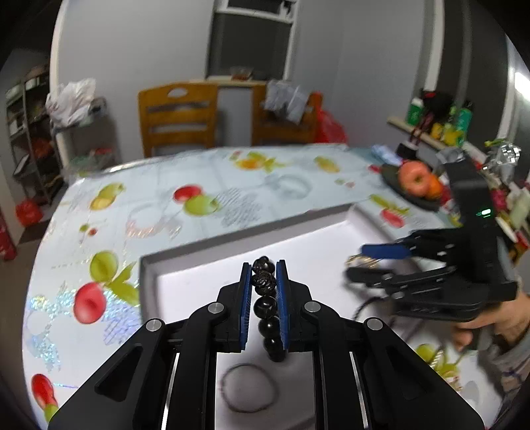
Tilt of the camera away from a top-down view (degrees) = 51
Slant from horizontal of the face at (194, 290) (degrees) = 1
